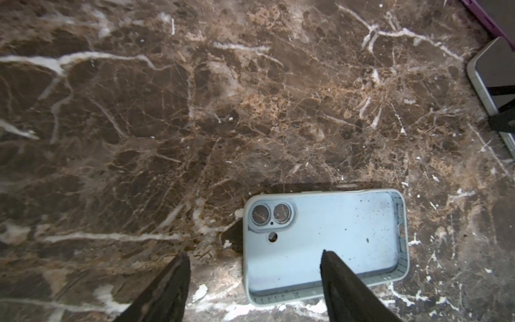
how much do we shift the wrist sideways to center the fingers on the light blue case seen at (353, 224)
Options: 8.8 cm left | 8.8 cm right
8.8 cm right
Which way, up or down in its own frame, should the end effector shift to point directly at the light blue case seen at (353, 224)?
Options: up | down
down
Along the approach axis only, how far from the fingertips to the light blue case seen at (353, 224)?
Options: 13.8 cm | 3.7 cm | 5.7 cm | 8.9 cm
5.7 cm
